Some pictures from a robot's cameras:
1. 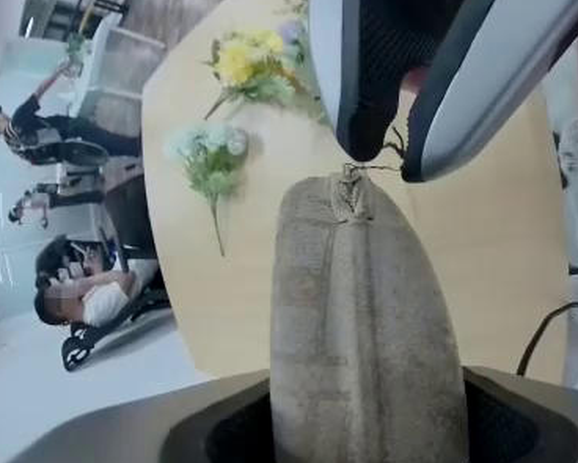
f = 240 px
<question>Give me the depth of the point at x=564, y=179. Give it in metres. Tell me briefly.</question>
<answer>Around 0.154 m.</answer>
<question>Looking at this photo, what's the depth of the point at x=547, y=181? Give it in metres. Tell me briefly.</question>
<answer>About 0.173 m from the camera.</answer>
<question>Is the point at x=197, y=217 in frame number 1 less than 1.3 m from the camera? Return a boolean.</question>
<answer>true</answer>
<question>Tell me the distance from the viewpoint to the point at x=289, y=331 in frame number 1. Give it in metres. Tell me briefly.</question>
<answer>About 0.084 m from the camera.</answer>
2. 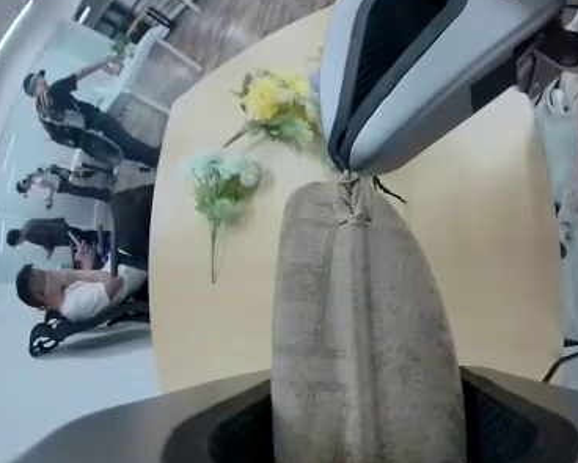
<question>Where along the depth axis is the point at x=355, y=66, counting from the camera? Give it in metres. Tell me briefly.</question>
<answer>About 0.083 m.</answer>
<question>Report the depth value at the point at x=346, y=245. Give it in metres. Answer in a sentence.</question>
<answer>It's 0.093 m away.</answer>
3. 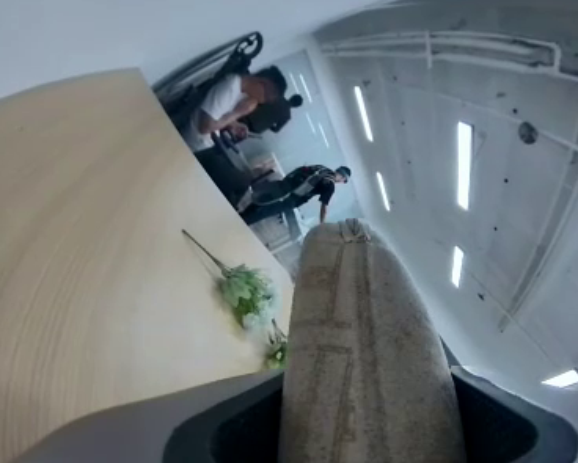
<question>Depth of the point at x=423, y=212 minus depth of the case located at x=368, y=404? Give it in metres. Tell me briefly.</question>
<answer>Approximately 4.775 m.</answer>
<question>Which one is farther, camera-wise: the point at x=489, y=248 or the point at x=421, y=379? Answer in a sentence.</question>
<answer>The point at x=489, y=248 is more distant.</answer>
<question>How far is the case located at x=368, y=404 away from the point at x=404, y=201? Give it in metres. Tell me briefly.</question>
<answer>About 5.938 m apart.</answer>
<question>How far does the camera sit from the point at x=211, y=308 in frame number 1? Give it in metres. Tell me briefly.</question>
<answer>Roughly 0.637 m from the viewpoint.</answer>
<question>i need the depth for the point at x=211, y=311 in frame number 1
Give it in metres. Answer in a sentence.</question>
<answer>The camera is 0.641 m from the point at x=211, y=311 in frame number 1.</answer>
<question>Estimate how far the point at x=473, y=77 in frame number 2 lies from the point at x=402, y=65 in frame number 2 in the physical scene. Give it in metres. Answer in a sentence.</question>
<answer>The distance is about 0.025 m.</answer>
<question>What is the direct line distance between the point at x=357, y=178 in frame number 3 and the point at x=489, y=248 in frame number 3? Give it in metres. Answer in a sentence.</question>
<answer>It comes to 3.546 m.</answer>
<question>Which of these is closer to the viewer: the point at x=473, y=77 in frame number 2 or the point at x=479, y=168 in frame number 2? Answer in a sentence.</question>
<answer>The point at x=473, y=77 in frame number 2 is the nearer one.</answer>
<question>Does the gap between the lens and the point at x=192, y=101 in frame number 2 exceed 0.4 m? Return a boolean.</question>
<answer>true</answer>
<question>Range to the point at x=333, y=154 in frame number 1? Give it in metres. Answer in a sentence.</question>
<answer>The depth is 0.360 m.</answer>
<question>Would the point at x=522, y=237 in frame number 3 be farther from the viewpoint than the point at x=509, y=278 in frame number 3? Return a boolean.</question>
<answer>false</answer>
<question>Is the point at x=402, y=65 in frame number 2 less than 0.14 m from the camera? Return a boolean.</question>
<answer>true</answer>
